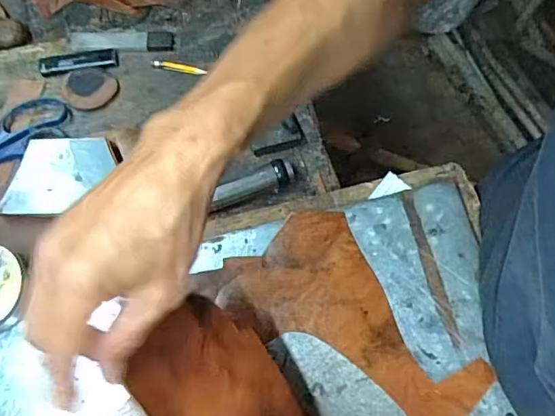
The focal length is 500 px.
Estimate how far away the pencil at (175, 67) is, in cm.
54.6
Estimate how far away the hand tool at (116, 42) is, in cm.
55.8
